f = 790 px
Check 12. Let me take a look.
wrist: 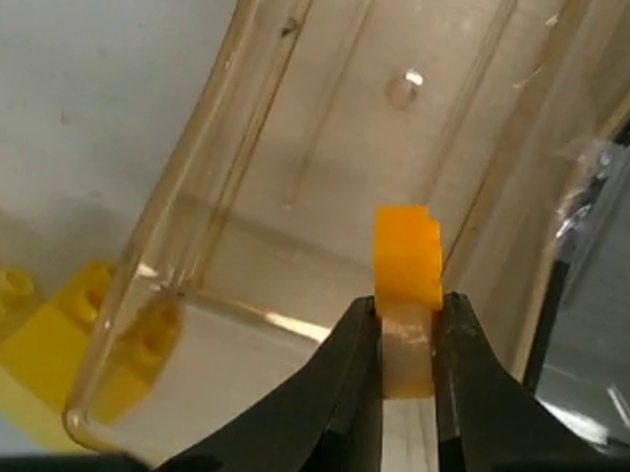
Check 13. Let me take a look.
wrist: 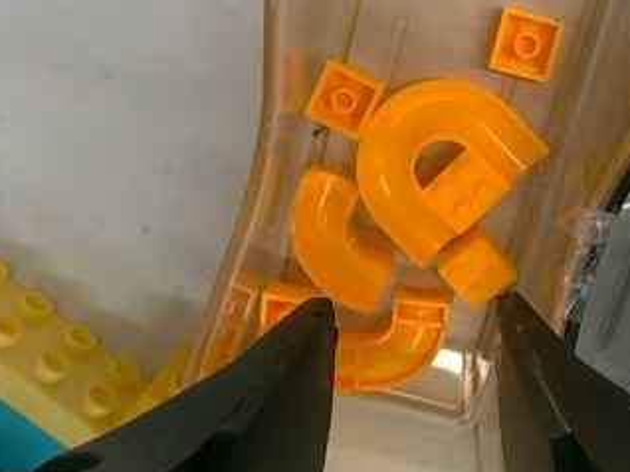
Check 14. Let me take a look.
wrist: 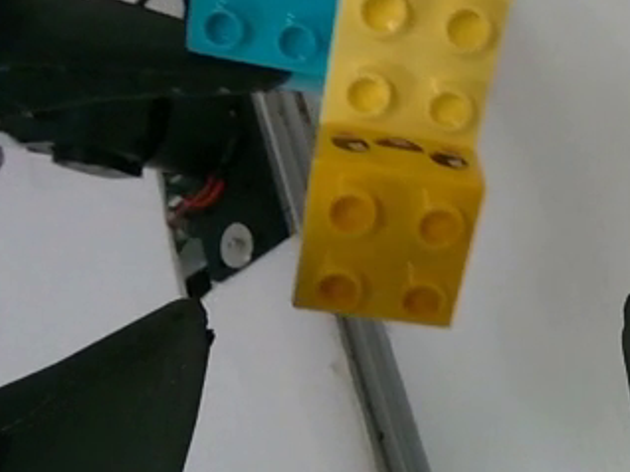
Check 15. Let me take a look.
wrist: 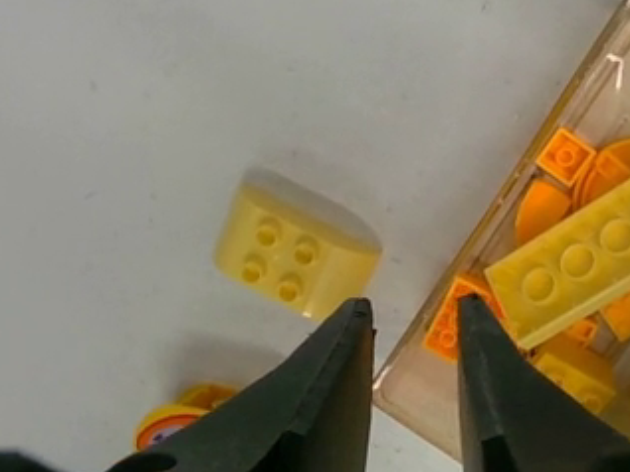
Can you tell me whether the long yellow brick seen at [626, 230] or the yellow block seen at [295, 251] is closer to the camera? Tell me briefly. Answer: the long yellow brick
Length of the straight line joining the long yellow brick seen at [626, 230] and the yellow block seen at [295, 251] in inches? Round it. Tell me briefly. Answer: About 5 inches apart.
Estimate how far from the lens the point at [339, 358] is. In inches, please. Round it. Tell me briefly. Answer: I'd estimate 5 inches.
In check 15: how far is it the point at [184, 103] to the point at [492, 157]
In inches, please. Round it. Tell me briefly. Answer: About 5 inches apart.
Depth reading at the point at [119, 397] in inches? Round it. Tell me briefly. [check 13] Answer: Close to 9 inches.
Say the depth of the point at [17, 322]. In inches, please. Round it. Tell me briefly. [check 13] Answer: I'd say 9 inches.
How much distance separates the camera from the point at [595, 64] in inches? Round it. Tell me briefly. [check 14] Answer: 15 inches.
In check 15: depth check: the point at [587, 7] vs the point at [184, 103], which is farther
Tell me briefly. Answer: I think the point at [184, 103].
